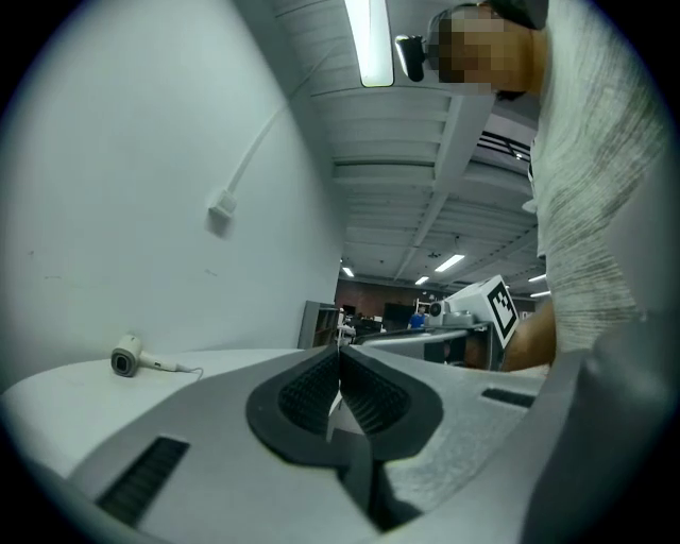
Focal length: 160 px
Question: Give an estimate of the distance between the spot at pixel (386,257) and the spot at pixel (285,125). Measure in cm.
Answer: Roughly 358.6 centimetres

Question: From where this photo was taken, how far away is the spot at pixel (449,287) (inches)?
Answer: Roughly 177.2 inches

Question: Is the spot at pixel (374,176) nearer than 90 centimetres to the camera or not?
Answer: No

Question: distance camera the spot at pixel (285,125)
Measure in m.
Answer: Roughly 0.747 metres

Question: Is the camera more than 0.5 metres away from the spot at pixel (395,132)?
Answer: Yes

